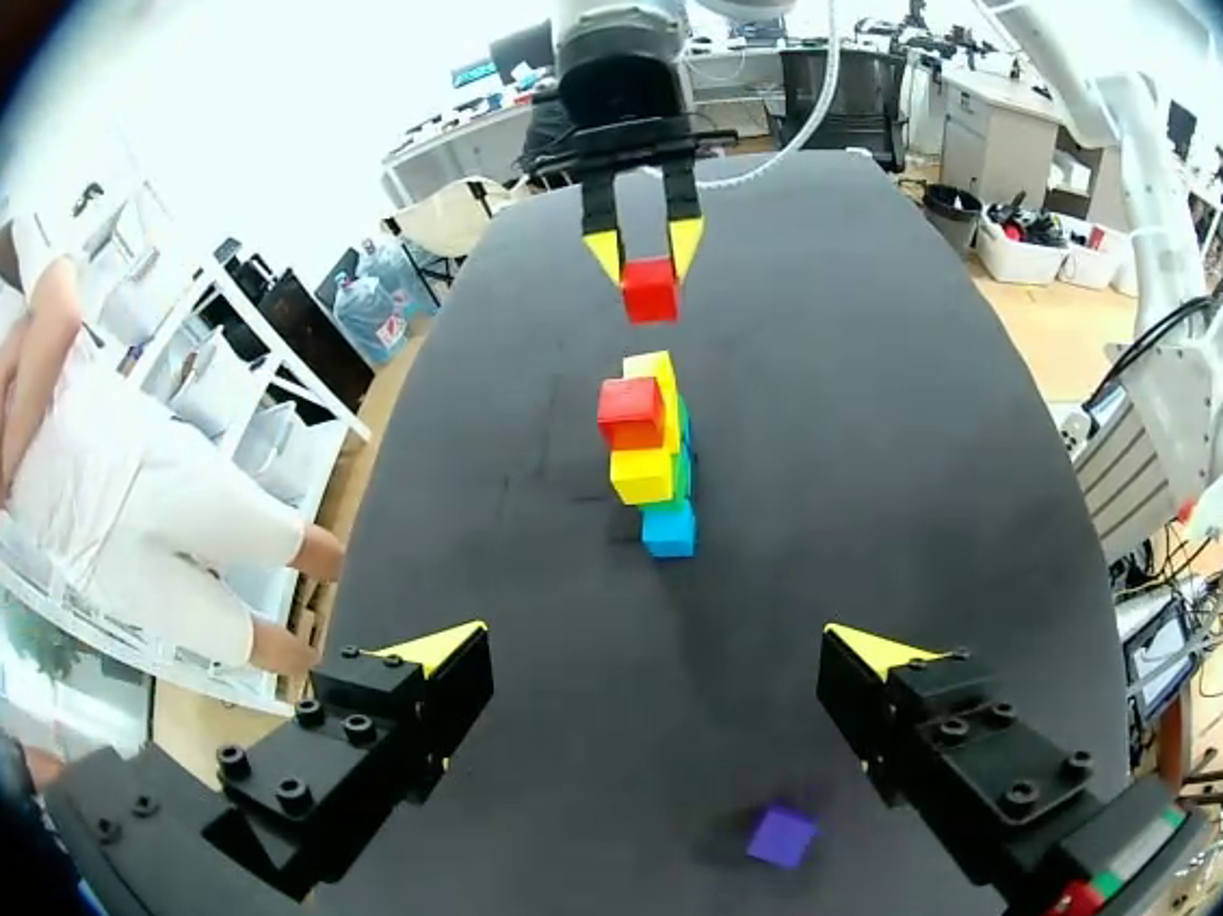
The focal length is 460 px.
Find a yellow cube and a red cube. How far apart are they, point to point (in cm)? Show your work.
Yellow cube: at (643, 475), depth ≈ 25.0 cm
Red cube: at (628, 401), depth ≈ 24.1 cm
Difference across the image ≈ 4.0 cm
Depth difference = 25.0 - 24.1 = 0.9 cm
Total distance = √(difference across the image² + depth difference²) = √(4.0² + 0.9²) = 4.1 cm
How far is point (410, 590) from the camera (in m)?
0.344
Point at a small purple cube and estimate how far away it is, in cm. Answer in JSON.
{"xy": [784, 834], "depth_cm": 17.8}
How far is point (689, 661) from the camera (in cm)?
27.3
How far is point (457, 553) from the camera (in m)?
0.354
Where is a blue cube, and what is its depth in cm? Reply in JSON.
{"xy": [667, 525], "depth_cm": 29.3}
